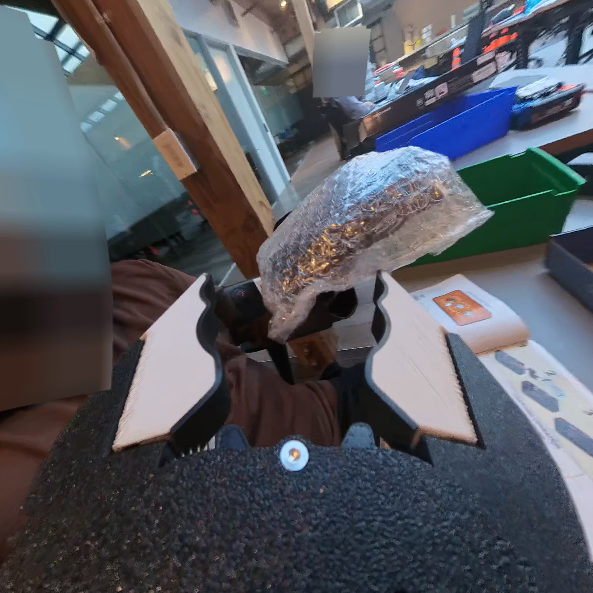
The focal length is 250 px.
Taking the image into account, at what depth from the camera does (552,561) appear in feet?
0.137

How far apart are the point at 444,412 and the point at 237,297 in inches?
8.98

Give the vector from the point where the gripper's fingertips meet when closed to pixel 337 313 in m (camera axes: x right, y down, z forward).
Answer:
(0.045, 0.033, 0.118)

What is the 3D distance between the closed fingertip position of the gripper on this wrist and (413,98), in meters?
0.951

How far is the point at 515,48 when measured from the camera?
329.6 cm

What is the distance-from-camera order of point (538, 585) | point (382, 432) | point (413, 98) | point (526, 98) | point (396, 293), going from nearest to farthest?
point (538, 585), point (382, 432), point (396, 293), point (526, 98), point (413, 98)

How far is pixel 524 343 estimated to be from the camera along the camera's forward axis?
32.2 cm

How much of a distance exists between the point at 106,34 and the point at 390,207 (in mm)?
887

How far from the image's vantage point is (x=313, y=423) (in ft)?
1.309

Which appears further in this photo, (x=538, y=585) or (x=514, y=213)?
(x=514, y=213)

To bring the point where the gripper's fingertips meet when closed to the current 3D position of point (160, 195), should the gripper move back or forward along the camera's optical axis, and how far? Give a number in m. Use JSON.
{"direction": "forward", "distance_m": 3.350}

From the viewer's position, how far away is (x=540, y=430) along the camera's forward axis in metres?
0.256

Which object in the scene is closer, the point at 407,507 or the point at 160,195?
the point at 407,507

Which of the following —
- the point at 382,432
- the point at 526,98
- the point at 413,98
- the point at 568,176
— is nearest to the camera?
the point at 382,432

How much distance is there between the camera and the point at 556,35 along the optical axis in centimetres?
332.9

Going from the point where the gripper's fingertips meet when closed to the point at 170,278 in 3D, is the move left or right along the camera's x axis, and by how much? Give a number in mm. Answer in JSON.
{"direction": "left", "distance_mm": 218}

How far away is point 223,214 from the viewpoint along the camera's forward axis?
0.848 metres

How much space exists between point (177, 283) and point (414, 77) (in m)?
4.317

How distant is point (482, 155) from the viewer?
2.075 feet

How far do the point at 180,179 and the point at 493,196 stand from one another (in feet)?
2.673

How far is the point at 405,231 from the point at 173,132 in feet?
2.524

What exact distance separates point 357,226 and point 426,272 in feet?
1.441

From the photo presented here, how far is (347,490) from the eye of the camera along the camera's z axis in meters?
0.047

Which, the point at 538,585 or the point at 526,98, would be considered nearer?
the point at 538,585

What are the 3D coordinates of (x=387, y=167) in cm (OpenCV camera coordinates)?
(5.0, -7.1, 13.7)

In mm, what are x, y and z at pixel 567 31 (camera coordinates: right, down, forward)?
(2535, -2477, 2325)

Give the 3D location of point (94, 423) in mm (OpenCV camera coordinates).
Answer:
(-49, 31, 61)
